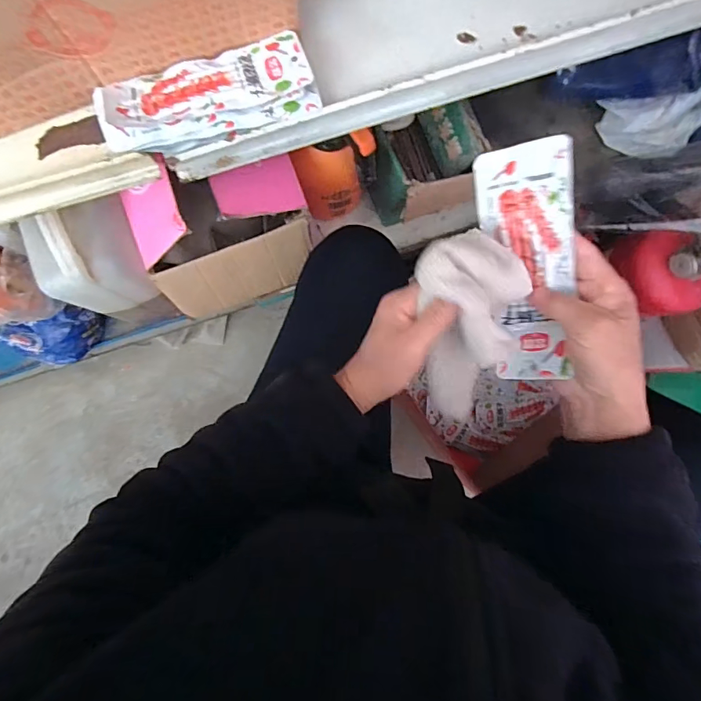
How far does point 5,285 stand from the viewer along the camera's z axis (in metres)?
0.561

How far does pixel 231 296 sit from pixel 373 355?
1.090 feet

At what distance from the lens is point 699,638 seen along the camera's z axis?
28.8cm

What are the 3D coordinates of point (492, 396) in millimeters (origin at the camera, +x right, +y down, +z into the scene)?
(269, 87, 848)

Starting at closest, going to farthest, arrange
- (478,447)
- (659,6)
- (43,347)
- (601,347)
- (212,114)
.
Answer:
(601,347), (212,114), (659,6), (43,347), (478,447)

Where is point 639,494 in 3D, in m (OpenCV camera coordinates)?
(0.201, 0.100, 0.312)

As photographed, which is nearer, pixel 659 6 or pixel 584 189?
pixel 659 6

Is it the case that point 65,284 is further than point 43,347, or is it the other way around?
point 43,347

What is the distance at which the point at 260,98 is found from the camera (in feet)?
1.281

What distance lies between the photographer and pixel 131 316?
2.251ft

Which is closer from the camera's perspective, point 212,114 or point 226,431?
point 226,431

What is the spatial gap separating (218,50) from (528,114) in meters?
0.560

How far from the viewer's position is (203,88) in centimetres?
38.9

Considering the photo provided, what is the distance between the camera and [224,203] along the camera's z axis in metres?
0.501

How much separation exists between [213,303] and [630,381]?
18.99 inches

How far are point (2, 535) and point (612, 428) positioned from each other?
1.055 meters

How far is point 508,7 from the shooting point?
44.4cm

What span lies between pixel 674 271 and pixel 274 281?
533mm

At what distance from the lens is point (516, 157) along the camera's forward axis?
0.326 m

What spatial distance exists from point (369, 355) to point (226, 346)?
0.659 metres

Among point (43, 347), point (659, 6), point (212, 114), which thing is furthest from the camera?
point (43, 347)

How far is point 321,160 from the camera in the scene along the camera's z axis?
0.594m

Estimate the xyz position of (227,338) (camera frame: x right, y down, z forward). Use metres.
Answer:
(-0.256, -0.025, 0.930)
